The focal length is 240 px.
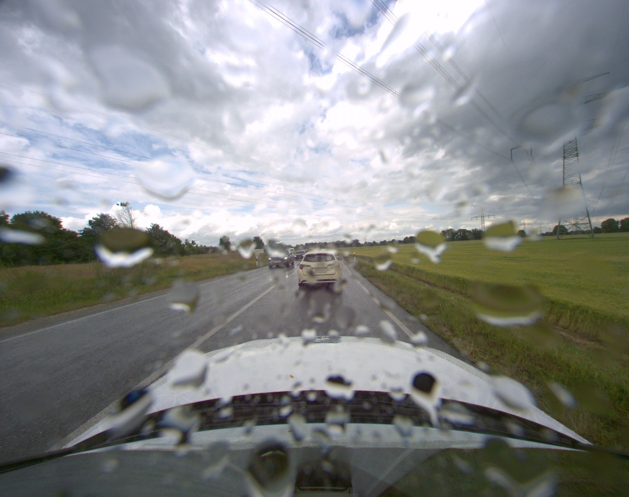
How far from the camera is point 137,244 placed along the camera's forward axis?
245 feet

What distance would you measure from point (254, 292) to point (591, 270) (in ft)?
59.2

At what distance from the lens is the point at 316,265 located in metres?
8.49

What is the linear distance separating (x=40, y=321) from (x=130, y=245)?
85.4 meters

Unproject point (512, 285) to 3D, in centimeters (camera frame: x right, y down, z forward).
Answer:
(725, 143, 881)

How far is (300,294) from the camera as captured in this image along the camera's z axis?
855cm

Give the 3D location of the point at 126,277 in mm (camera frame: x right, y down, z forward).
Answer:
(-9811, 1546, 11984)

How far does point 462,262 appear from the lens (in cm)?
2071

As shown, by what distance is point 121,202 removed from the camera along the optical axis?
7660 cm

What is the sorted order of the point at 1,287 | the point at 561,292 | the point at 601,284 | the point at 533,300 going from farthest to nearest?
the point at 601,284 → the point at 561,292 → the point at 533,300 → the point at 1,287

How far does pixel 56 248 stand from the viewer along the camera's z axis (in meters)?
47.0

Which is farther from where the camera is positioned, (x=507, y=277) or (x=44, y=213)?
(x=44, y=213)

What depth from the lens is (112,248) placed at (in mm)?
62424

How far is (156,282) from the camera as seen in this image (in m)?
12.6

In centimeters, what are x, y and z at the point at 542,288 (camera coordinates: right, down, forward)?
(781, 143, 822)

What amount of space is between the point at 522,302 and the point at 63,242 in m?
71.6

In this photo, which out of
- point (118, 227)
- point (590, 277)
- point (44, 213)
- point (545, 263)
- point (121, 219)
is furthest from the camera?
point (121, 219)

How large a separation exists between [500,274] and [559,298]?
7055 mm

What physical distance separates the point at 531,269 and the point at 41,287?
1991 centimetres

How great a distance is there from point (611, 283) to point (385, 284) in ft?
27.9

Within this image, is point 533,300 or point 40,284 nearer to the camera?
point 40,284

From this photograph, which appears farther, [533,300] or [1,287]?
[533,300]

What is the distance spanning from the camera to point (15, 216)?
46.0 metres
